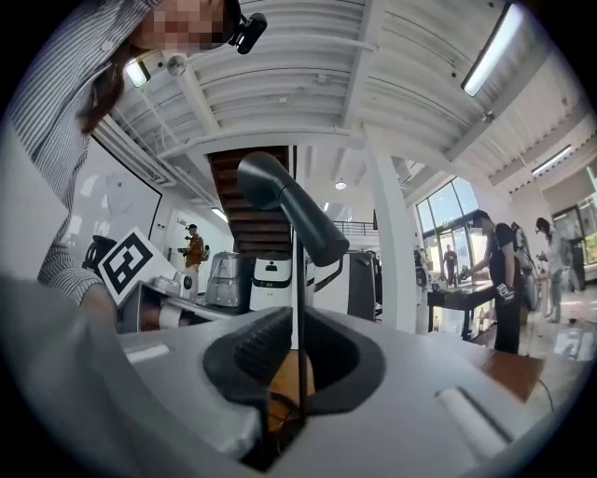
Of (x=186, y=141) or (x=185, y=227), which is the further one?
(x=185, y=227)

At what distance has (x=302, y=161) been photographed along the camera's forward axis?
1.583 metres

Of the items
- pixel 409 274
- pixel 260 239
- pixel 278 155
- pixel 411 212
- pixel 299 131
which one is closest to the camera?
pixel 409 274

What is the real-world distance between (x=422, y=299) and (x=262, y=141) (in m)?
4.416

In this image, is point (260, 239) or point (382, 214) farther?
point (260, 239)

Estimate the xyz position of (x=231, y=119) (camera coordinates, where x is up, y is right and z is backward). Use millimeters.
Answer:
(1577, -903, -1451)

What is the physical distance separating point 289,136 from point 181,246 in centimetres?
344.5

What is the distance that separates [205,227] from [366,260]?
4251 millimetres

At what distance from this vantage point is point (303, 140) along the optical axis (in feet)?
5.150

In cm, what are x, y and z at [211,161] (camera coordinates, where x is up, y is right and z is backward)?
(120.5, -139.7, -186.6)

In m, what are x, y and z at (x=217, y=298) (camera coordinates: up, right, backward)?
(-0.949, -1.285, -1.943)

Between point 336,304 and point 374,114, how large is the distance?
2.314 meters

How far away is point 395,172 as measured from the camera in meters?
1.264

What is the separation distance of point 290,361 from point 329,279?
1.081 metres

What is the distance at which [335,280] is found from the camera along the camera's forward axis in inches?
56.90

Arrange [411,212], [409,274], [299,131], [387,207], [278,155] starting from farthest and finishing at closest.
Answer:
[411,212]
[278,155]
[299,131]
[387,207]
[409,274]

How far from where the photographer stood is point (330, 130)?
141.1cm

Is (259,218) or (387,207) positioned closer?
(387,207)

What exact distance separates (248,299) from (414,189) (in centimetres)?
784.9

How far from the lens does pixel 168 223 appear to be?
8.214 feet

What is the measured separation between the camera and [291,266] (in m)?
2.110

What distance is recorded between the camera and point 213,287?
2.006 meters

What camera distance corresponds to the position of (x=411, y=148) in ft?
4.747
